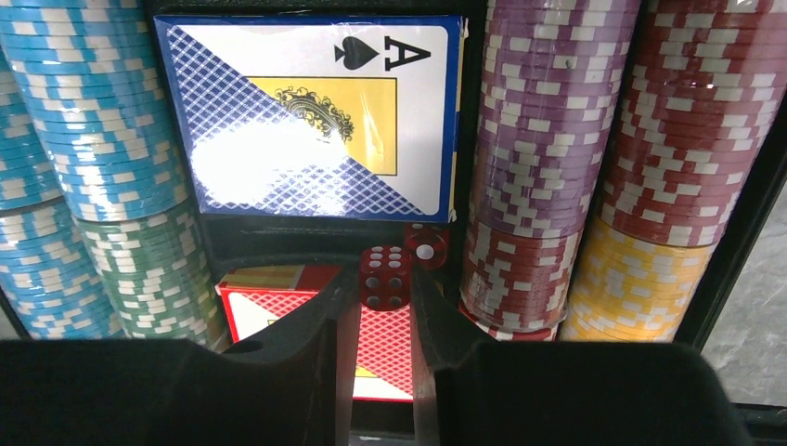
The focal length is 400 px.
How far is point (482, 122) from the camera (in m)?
0.12
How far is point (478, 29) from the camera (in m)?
0.12
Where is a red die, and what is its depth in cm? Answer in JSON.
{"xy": [383, 259], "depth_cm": 14.2}
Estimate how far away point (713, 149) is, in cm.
10.9
